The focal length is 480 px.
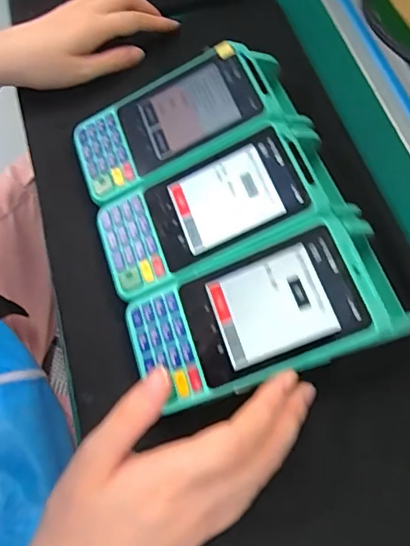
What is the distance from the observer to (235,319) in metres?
0.30

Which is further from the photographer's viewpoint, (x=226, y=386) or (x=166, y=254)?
(x=166, y=254)

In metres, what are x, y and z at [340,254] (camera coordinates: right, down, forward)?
(0.080, -0.012, 0.285)

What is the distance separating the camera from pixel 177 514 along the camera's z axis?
24.9 centimetres

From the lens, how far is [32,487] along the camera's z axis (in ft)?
1.32

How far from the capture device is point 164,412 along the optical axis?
0.30 meters

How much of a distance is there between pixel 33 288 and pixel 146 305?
318 mm

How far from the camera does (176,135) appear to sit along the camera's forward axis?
347 mm

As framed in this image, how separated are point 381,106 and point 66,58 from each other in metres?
0.27

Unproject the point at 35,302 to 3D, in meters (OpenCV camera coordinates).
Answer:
(-0.202, 0.034, 0.583)

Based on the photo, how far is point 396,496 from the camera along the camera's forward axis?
302 millimetres

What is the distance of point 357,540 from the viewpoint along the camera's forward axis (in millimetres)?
299

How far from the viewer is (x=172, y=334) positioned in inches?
12.11

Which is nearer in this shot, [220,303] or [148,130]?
[220,303]

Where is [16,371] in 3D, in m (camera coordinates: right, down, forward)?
(-0.159, 0.082, 0.421)

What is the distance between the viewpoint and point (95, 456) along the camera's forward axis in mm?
251

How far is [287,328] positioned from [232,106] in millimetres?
160

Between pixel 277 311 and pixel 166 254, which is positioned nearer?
pixel 277 311

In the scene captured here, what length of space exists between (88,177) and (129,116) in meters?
0.06

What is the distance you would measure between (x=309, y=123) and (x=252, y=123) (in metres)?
0.06

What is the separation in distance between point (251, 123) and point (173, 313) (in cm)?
13.9

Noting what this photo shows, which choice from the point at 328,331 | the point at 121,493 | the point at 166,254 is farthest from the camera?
the point at 166,254

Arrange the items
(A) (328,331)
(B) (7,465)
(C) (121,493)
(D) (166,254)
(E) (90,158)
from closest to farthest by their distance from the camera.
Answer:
(C) (121,493) < (A) (328,331) < (D) (166,254) < (E) (90,158) < (B) (7,465)
